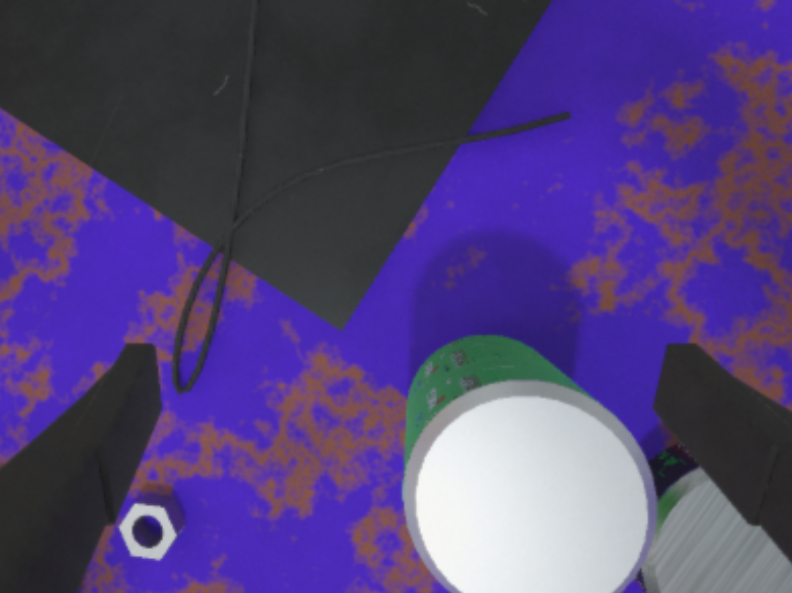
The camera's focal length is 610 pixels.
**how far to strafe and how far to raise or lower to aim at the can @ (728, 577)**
Right: 147 mm and down: 155 mm

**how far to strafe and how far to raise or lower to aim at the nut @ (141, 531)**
Left: 105 mm and down: 191 mm

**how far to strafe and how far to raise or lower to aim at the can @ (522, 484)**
Right: 46 mm and down: 77 mm

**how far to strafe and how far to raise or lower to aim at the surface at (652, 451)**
Right: 137 mm and down: 133 mm

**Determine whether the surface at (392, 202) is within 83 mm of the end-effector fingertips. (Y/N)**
N

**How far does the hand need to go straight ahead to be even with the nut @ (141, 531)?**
157 mm

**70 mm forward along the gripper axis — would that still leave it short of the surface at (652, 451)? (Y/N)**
Y

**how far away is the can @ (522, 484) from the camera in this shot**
182 mm

